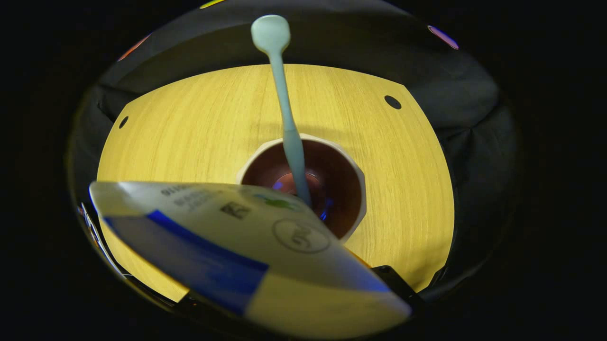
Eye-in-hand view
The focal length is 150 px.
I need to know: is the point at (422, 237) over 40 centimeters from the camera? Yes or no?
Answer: No
